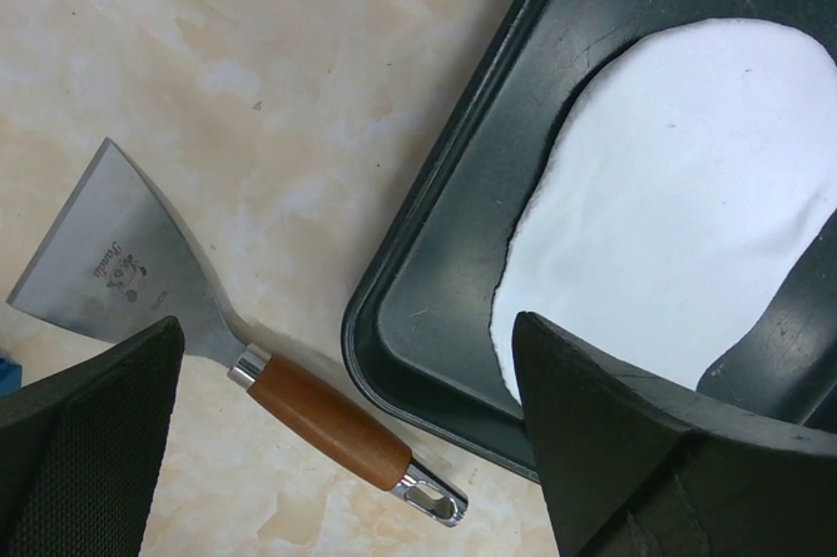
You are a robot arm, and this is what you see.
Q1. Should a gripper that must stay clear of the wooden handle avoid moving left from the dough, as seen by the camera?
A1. yes

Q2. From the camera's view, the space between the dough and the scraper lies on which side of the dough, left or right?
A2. left

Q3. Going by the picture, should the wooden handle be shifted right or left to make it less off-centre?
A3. right

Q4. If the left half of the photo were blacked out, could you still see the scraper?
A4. no

